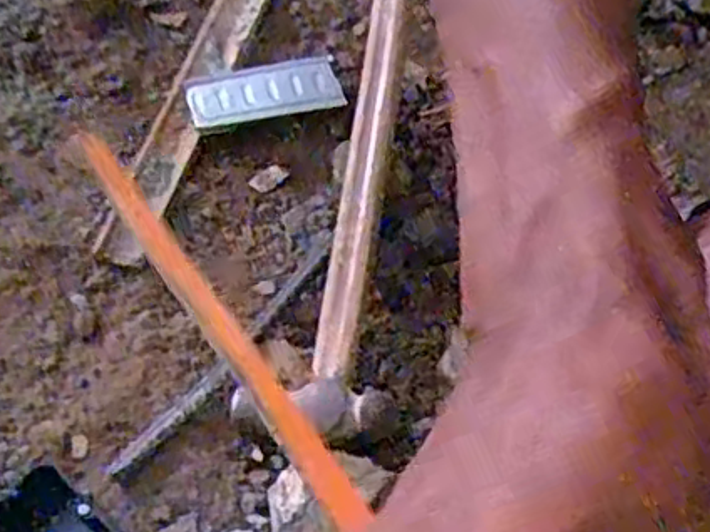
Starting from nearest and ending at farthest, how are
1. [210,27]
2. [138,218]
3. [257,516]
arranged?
[138,218] < [257,516] < [210,27]

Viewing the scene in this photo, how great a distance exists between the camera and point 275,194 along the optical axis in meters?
0.578

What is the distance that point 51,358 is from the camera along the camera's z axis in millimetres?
524

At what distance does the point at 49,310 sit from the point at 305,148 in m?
0.184

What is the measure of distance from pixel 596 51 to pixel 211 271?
345mm

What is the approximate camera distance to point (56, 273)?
1.784ft

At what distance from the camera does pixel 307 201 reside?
57.6 centimetres

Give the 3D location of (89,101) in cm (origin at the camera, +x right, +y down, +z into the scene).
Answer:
(-17.4, -10.8, 60.9)

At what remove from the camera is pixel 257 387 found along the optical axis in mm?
266

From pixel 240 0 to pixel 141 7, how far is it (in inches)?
2.67

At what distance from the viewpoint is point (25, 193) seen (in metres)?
0.570

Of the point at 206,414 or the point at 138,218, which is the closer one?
the point at 138,218

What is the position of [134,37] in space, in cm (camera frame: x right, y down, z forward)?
(-14.7, -15.2, 62.1)

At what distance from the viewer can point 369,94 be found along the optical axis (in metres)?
0.574

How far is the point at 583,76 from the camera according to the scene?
0.710 m

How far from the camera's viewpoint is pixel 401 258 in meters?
0.563

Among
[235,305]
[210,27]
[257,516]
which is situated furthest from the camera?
[210,27]

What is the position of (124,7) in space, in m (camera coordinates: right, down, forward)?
(-0.155, -0.174, 0.626)

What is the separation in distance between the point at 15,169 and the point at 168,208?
0.101m

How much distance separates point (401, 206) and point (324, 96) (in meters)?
0.091

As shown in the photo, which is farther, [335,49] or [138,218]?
[335,49]

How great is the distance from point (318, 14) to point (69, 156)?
0.663 ft

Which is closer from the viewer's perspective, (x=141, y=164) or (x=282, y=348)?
(x=282, y=348)
